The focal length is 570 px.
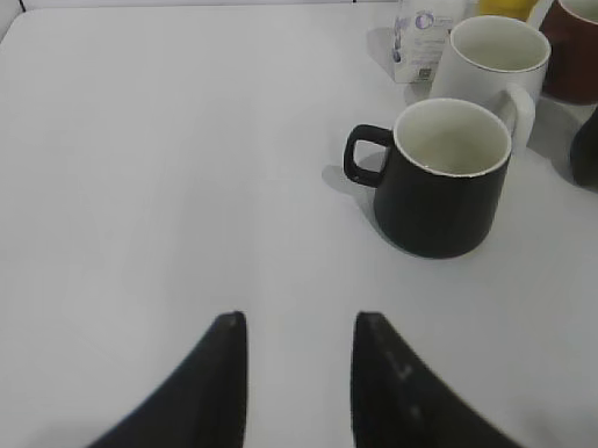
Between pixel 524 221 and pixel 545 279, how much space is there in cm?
5.4

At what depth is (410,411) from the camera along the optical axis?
0.082 metres

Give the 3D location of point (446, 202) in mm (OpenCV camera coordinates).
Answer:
(99, -15, 388)

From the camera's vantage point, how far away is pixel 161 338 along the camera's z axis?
0.385 m

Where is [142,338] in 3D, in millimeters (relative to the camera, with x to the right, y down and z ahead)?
(-105, 77, 385)

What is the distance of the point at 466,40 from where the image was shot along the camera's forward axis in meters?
0.493

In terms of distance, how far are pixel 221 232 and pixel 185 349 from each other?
10.1cm

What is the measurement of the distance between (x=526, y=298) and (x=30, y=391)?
335 mm

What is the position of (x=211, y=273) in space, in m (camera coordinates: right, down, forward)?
(-0.064, 0.036, 0.419)

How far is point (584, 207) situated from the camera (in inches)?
18.34

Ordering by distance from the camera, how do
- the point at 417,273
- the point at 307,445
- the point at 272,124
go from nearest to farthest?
the point at 307,445, the point at 417,273, the point at 272,124

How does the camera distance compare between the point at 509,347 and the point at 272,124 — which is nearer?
the point at 509,347

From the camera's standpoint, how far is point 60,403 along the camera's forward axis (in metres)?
0.356

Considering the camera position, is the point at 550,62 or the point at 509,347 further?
the point at 550,62

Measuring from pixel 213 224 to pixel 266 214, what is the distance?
0.142ft

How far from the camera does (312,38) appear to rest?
62.2 cm

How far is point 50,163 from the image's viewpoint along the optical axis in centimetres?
49.3

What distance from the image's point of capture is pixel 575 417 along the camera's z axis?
0.355 metres

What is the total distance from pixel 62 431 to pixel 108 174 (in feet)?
0.714

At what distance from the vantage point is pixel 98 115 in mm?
536

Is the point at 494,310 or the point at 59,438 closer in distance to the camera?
the point at 59,438

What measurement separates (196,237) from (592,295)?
28.9cm

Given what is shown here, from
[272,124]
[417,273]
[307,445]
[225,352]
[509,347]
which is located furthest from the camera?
[272,124]
